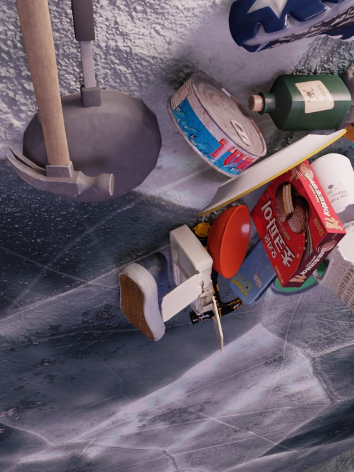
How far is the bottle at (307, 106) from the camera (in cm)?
79.6
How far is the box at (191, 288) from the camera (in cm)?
97.1
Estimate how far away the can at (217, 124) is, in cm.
73.6
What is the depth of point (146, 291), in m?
1.02
